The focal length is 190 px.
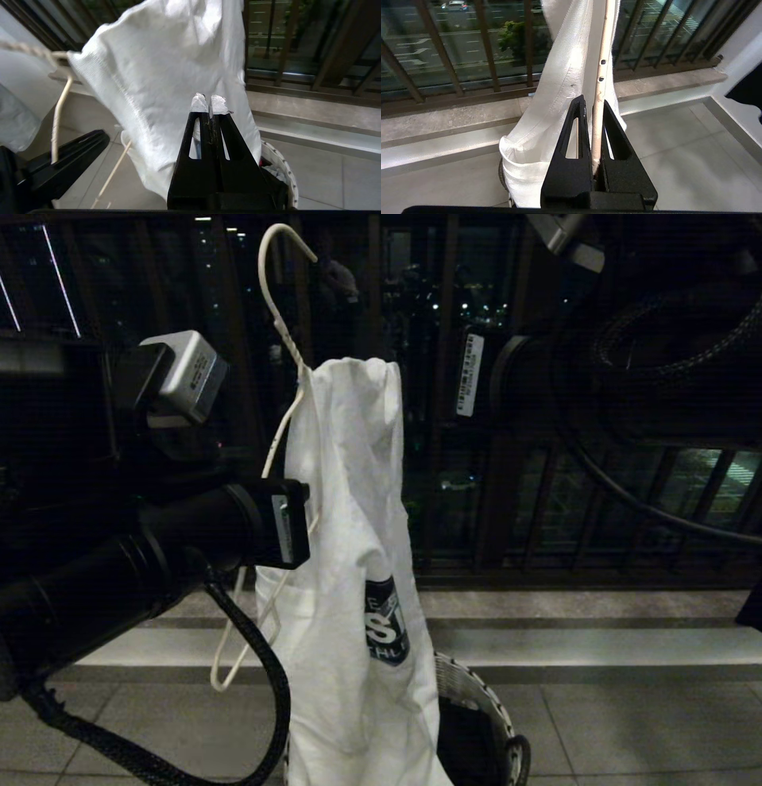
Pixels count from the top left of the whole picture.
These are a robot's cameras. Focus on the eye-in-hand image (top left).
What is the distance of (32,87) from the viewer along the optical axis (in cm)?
127.5

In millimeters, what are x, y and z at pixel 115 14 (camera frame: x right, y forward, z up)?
(-302, 756, 368)

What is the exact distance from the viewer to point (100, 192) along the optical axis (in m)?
1.053

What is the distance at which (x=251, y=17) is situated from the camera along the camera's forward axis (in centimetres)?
59.2

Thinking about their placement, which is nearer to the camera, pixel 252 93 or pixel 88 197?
pixel 252 93

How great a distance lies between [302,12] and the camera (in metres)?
0.537

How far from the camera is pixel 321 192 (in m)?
0.818

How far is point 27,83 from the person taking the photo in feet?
4.084

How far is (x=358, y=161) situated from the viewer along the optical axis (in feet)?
2.767

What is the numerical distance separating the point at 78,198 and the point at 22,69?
881 mm

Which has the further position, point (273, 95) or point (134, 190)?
point (134, 190)

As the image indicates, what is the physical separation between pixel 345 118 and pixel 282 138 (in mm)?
300

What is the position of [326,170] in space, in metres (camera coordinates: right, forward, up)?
(0.609, 0.858, -0.281)

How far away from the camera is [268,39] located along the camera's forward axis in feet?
2.116

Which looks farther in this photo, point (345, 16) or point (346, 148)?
point (346, 148)

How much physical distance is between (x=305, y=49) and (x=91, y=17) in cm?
84.9

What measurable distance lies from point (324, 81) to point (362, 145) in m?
0.345
